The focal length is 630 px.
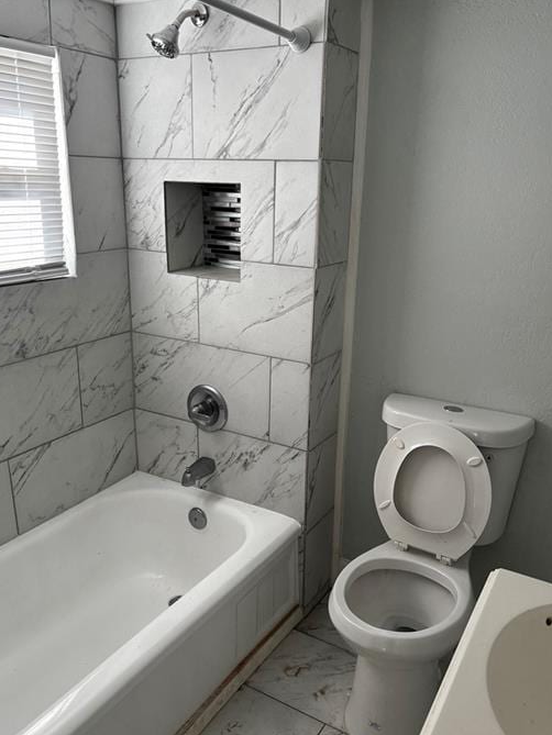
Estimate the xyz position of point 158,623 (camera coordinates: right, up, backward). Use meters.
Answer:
(-0.32, -0.71, -1.72)

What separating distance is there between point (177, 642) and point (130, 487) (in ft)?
3.08

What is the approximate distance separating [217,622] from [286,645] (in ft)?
1.75

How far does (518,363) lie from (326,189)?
831 mm

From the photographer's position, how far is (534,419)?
203 centimetres

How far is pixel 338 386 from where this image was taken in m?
2.36

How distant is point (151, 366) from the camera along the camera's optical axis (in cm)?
254

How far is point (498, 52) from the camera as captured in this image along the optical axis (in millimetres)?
1861

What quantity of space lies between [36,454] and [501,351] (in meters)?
1.63

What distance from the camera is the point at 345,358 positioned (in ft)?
7.72

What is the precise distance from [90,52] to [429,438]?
1740 mm

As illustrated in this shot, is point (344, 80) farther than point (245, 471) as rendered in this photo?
No

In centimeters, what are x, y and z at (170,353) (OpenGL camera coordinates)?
(-41, 6, -246)

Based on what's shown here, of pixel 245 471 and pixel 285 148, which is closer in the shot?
pixel 285 148

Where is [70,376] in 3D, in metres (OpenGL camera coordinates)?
(-0.75, -0.03, -2.30)

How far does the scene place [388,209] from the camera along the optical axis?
7.06ft

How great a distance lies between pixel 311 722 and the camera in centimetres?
199

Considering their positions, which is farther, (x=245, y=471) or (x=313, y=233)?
(x=245, y=471)

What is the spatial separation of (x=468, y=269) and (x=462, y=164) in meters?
0.33

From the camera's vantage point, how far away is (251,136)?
2.06m

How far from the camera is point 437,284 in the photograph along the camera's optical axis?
212 cm
